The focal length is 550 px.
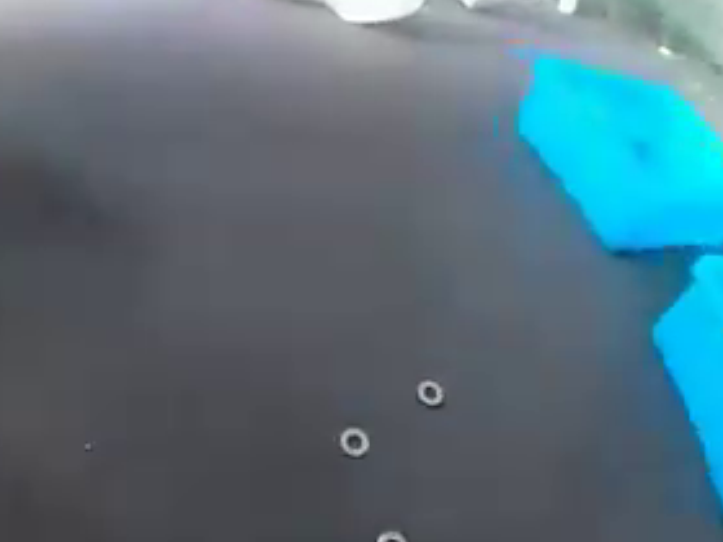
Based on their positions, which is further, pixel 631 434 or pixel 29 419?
pixel 631 434

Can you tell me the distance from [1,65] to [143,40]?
0.303 ft

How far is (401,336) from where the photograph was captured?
8.29 inches

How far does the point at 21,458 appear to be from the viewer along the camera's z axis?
0.139m

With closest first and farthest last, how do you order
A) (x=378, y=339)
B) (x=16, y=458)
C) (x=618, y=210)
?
(x=16, y=458) < (x=378, y=339) < (x=618, y=210)

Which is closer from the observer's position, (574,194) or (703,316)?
(703,316)

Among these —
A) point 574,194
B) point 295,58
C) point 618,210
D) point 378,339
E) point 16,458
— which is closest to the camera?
point 16,458

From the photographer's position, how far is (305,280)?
21.6cm

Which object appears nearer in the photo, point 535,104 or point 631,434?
point 631,434

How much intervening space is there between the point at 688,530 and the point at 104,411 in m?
0.245

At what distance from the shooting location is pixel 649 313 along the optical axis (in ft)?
0.890

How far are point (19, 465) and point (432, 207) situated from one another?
0.691 ft

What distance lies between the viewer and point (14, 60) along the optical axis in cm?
27.7

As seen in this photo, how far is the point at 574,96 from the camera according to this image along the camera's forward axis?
29.7 centimetres

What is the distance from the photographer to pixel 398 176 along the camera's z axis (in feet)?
0.904

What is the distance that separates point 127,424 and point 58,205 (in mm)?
109

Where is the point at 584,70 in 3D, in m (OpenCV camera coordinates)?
(0.155, -0.138, 0.333)

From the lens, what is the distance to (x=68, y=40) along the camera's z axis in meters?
0.301

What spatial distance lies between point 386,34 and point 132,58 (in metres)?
0.189

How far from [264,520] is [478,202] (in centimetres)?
19.3

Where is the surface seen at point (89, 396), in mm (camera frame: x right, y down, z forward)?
(-89, 40, 160)

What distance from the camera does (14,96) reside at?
0.827 ft

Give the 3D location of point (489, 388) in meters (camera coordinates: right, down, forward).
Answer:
(0.051, 0.044, 0.207)
